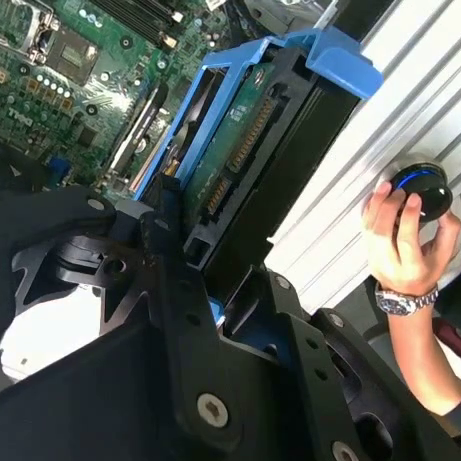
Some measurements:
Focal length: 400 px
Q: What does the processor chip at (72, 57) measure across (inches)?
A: 1.6in
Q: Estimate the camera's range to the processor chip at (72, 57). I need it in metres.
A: 0.379m
